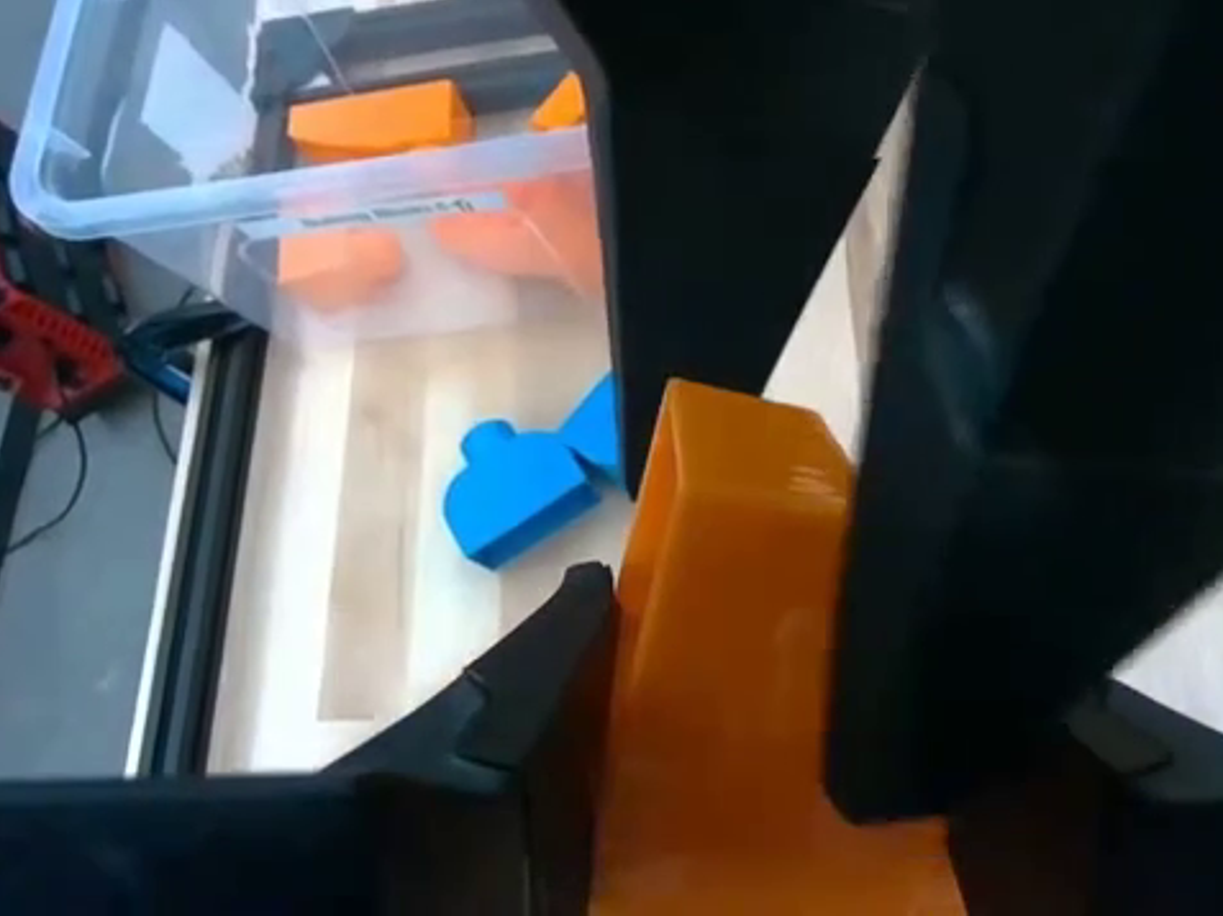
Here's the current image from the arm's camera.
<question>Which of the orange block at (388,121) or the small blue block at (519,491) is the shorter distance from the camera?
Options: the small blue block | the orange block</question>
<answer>the small blue block</answer>
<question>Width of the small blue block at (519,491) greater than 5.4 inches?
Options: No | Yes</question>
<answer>No</answer>
